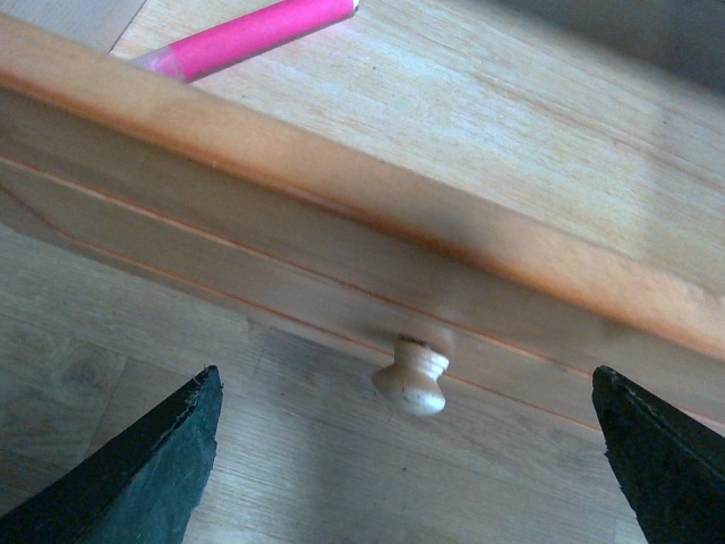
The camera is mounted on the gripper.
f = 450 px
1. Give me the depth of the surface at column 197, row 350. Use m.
0.47 m, roughly.
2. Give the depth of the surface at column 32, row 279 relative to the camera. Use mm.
It's roughly 464 mm from the lens.
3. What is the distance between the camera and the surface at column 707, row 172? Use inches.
It's about 9 in away.
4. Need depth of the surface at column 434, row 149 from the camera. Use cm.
About 21 cm.
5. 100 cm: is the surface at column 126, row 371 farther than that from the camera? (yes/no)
No
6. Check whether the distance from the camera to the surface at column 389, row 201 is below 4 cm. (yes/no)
No
